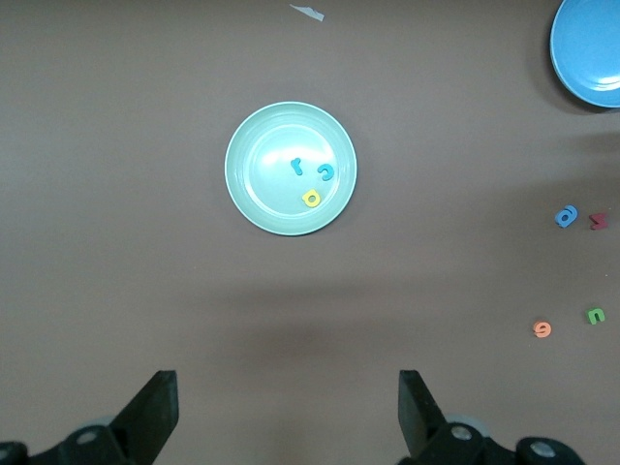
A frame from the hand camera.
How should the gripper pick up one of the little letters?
Pinch it gently by its edges.
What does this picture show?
A robot's gripper is over a grey-brown surface with two plates and some small colourful letters scattered about.
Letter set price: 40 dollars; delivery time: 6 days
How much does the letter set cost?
40 dollars
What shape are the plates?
Round.
Find out if the surface at (39, 77) is farther than 100cm from the camera
Write 1 for yes and 0 for no.
0
What's the z-distance of the green plate located at (253, 193) from the camera? A rough figure will do.
Measured from the camera, the green plate located at (253, 193) is 58cm away.
What's farther from the viewpoint: the surface at (256, 338) or the surface at (405, 385)?
Between the surface at (405, 385) and the surface at (256, 338), the one that lies farther from the camera is the surface at (256, 338).
